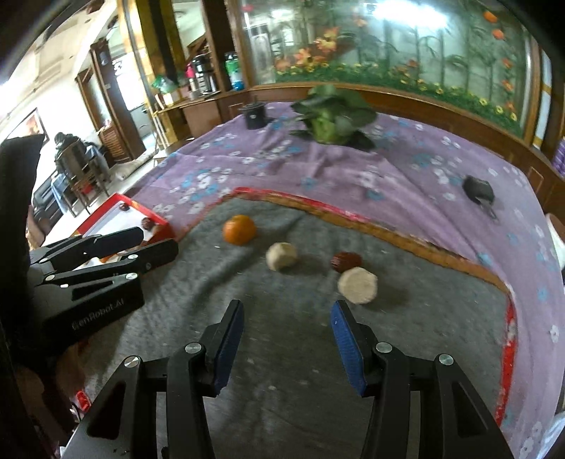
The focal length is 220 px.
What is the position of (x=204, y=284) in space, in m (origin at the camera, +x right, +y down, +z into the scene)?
(-0.080, 0.033, 0.205)

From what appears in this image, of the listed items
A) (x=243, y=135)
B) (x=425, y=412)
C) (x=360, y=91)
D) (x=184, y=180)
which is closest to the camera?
(x=425, y=412)

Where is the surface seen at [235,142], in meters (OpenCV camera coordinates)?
(-0.114, -0.247, 0.441)

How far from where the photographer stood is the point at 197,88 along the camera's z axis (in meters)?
1.303

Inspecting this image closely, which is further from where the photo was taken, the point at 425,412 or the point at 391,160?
the point at 391,160

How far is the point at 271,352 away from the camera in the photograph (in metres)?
0.158

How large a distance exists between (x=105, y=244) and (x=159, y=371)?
14.0cm

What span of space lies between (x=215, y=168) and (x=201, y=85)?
5.331 ft

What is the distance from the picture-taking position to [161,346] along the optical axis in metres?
0.164

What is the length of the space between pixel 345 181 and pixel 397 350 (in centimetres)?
24.7

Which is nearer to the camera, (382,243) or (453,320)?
(453,320)

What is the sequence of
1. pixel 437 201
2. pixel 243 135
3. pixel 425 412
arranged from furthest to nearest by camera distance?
pixel 243 135
pixel 437 201
pixel 425 412

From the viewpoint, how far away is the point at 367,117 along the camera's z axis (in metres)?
0.300

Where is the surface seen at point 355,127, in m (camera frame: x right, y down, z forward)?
(0.108, -0.189, 0.282)

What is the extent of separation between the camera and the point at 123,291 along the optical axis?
0.278 feet

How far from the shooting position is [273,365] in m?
0.151

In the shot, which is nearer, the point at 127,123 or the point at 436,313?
the point at 436,313

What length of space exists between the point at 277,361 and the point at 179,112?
2.371 metres

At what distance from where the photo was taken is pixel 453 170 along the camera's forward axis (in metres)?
0.286

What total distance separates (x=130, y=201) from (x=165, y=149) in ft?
4.703

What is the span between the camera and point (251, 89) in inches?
45.50

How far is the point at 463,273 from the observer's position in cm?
16.3

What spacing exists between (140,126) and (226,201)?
4.226 m
